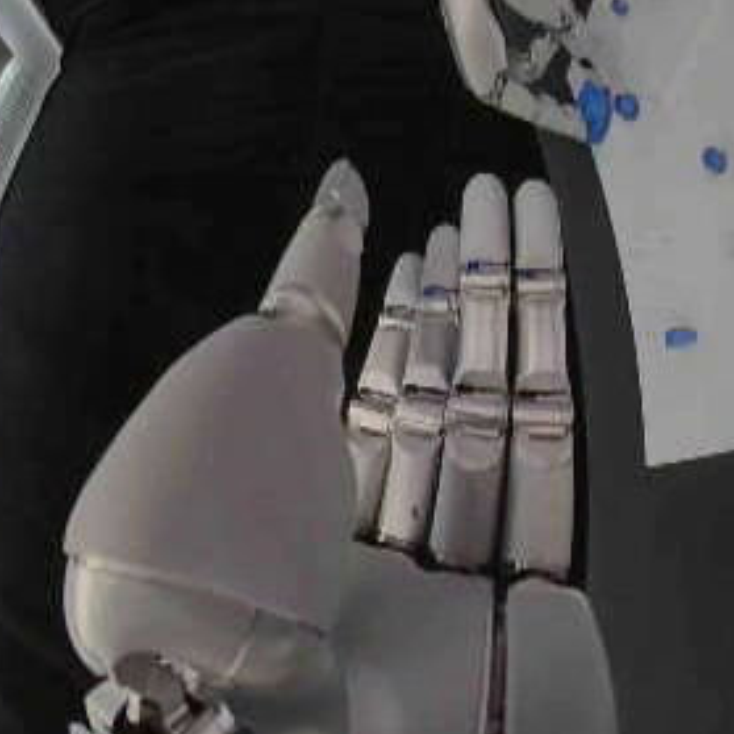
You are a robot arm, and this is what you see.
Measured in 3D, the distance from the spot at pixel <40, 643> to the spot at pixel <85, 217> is 89 cm.
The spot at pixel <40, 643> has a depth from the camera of 50 cm.
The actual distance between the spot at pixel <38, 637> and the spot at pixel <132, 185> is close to 94 cm.
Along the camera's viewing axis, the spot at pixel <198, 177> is 73 cm out.
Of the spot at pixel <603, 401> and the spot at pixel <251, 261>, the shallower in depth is the spot at pixel <603, 401>.
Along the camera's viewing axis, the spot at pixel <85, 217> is 73 cm out.
